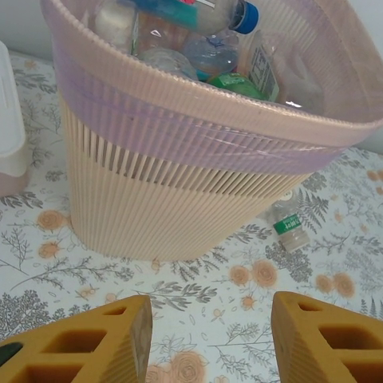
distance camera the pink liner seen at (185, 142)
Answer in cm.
I'd estimate 18.5 cm.
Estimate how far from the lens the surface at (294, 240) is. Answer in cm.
Roughly 46.6 cm from the viewpoint.
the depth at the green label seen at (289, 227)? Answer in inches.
It's roughly 18.4 in from the lens.
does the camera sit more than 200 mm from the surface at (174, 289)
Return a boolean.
true
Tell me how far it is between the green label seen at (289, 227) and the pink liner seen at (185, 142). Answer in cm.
Best guess: 33.2 cm.
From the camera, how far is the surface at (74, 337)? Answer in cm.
Maybe 7.3 cm.
